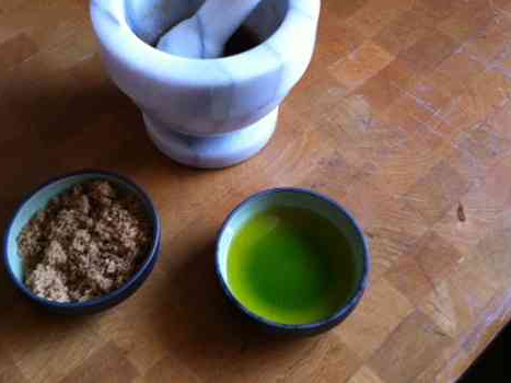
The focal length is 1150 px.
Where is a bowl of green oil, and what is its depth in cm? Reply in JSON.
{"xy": [292, 260], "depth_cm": 65.5}
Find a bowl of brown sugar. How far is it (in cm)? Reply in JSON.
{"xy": [82, 242], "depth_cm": 64.9}
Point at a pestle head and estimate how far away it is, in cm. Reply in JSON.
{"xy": [188, 41], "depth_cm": 67.4}
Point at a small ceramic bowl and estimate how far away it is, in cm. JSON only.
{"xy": [41, 202], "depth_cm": 66.1}
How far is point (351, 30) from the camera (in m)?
0.778
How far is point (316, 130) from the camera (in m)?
0.727
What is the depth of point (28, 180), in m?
0.697
